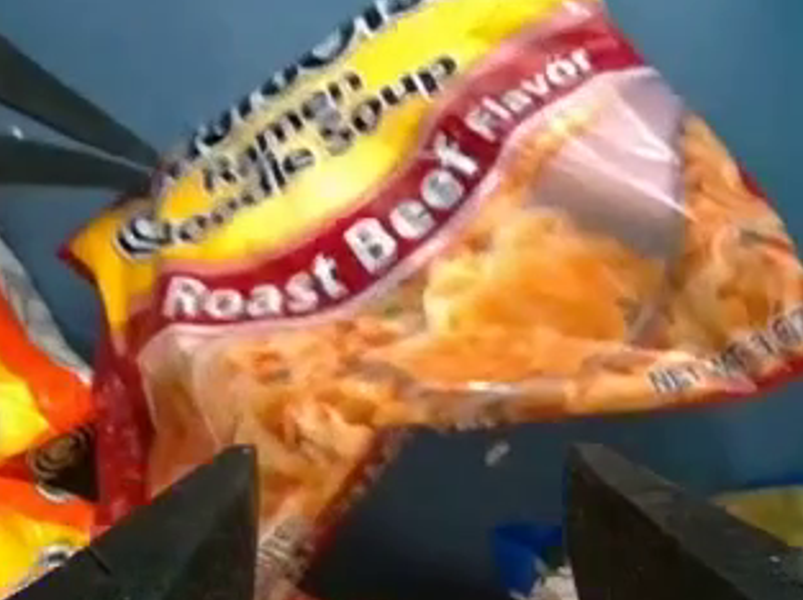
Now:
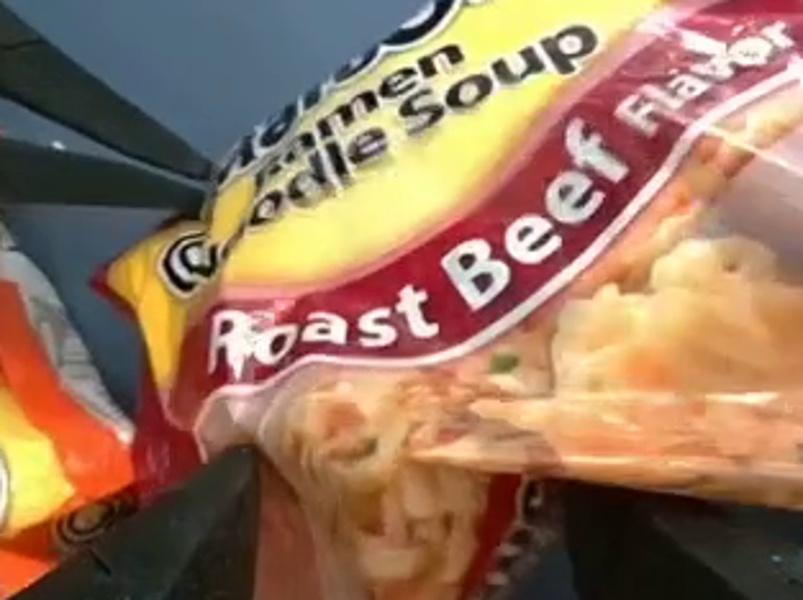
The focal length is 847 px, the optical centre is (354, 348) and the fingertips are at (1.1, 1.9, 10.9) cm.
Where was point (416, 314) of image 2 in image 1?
[328, 277]
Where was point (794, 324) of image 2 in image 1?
[588, 265]
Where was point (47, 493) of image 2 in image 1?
[25, 426]
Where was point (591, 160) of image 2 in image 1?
[452, 159]
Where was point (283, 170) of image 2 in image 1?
[235, 177]
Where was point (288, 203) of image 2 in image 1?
[239, 203]
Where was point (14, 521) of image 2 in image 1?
out of view
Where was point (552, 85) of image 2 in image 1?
[425, 102]
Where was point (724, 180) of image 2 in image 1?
[541, 169]
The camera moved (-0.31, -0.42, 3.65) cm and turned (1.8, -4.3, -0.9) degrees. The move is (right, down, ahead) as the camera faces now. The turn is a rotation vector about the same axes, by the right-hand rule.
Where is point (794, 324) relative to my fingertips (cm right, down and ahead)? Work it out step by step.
In image 1: (588, 265)
Lens distortion: small
With the camera's turn undone = (588, 265) rotated by (-1.8, 4.3, 0.9) degrees = (658, 294)
Shift in x = 658 - 794 = -136 px
Pixels from centre = 658 - 354 = 304 px
Depth = (focal length · move right - pixels from centre · move ahead) / shift = (847 · (-0.31) - 304 · 3.65) / (-136) = (-262.57 - 1109.6) / (-136) = -1372.17 / (-136) = 10.1 cm
Right of the camera = (x - centre x) · depth / focal length = (794 - 354) · 10.1 / 847 = 5.2 cm
Down from the camera = (y - centre y) · depth / focal length = (324 - 348) · 10.1 / 847 = -0.3 cm
From the fingertips = (right, down, depth) - fingertips = (5.2, -0.3, 10.1) - (1.1, 1.9, 10.9) = (4.1, -2.2, -0.8) cm
Between the fingers? no
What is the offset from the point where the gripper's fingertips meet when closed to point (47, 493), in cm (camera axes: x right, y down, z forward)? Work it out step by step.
In image 1: (25, 426)
Lens distortion: small
With the camera's turn undone = (25, 426) rotated by (-1.8, 4.3, 0.9) degrees = (94, 446)
Shift in x = 94 - 47 = 47 px
Pixels from centre = 94 - 354 = -260 px
Depth = (focal length · move right - pixels from centre · move ahead) / shift = (847 · (-0.31) - (-260) · 3.65) / 47 = (-262.57 - (-949)) / 47 = 686.43 / 47 = 14.6 cm
Right of the camera = (x - centre x) · depth / focal length = (47 - 354) · 14.6 / 847 = -5.3 cm
Down from the camera = (y - centre y) · depth / focal length = (493 - 348) · 14.6 / 847 = 2.5 cm
From the fingertips = (right, down, depth) - fingertips = (-5.3, 2.5, 14.6) - (1.1, 1.9, 10.9) = (-6.4, 0.6, 3.7) cm
Between the fingers? no
